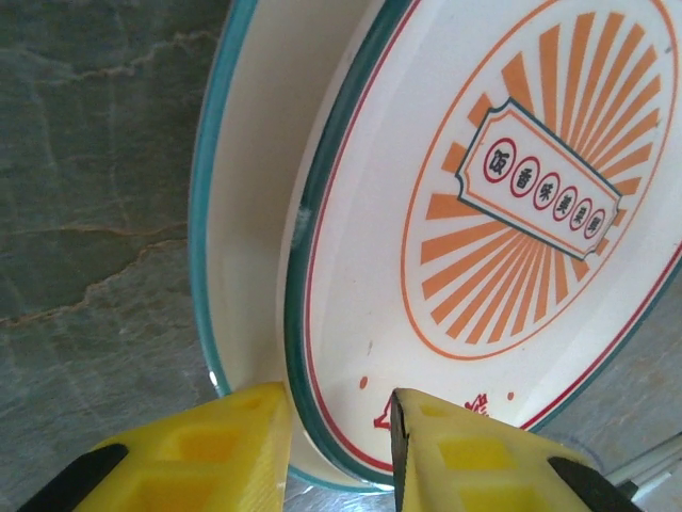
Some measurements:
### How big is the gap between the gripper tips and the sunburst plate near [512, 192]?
71 mm.

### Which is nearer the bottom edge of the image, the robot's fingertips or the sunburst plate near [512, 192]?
The robot's fingertips.

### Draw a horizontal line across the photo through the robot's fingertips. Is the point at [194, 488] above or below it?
Below.

